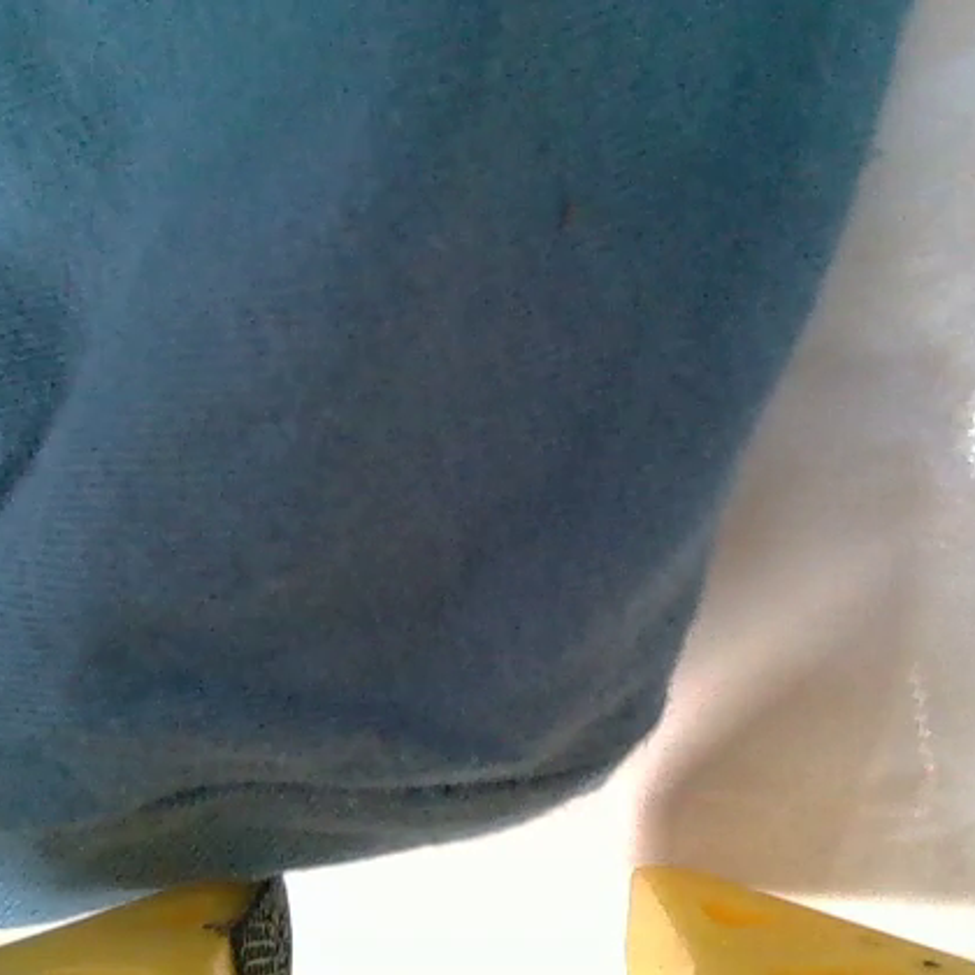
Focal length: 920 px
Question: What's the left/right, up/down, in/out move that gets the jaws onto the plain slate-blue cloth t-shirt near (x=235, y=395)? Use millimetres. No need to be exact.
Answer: left by 16 mm, then up by 55 mm, then back by 4 mm

